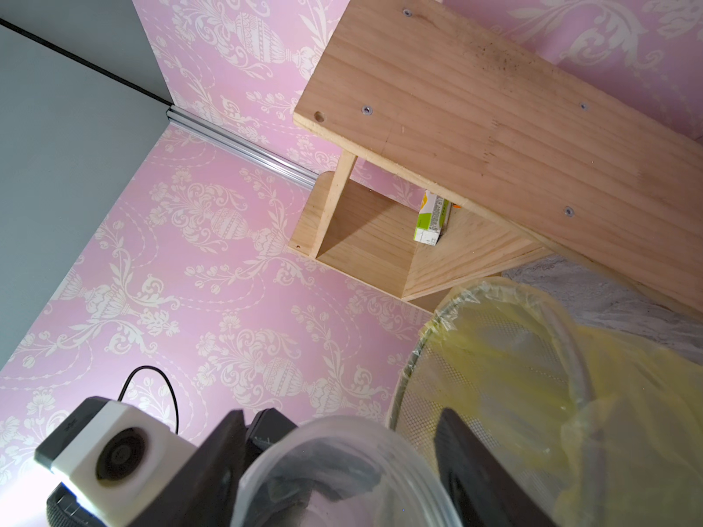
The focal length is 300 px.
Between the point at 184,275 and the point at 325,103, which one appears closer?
the point at 325,103

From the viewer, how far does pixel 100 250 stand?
2.227 ft

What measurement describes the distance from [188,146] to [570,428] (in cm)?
93.3

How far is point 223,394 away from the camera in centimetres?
67.6

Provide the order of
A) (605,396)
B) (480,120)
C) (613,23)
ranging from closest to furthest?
(605,396) → (480,120) → (613,23)

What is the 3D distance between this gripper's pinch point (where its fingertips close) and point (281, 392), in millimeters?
677

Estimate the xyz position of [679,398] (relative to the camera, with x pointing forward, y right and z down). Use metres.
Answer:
(0.155, 0.160, 0.062)

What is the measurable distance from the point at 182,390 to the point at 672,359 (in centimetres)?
77.5

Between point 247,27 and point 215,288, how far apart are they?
0.524 meters

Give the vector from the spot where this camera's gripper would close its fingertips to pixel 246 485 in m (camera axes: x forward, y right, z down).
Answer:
(-0.014, -0.025, 0.009)

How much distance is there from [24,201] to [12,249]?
0.378 ft

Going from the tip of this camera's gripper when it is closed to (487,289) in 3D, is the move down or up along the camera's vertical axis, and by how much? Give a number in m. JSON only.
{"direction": "up", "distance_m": 0.028}

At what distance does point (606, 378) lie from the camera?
0.516ft

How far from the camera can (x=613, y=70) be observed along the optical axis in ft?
1.308

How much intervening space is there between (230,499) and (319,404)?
2.316ft

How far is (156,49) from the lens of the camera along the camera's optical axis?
0.628 metres

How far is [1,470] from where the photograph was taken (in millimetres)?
547

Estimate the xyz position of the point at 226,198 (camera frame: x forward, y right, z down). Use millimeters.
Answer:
(786, -342, -165)

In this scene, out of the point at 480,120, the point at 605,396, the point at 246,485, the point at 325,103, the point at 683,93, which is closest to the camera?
the point at 246,485

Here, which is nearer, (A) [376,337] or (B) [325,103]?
(B) [325,103]

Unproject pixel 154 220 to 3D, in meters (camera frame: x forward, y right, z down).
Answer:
(0.725, -0.505, -0.102)

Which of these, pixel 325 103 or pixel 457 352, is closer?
pixel 325 103

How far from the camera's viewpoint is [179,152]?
2.565 feet

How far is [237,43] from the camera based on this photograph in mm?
551

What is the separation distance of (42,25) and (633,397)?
1409mm

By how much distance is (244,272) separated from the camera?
2.468ft

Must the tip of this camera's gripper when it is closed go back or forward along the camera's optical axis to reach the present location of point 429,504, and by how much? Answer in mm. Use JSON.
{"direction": "back", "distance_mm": 22}
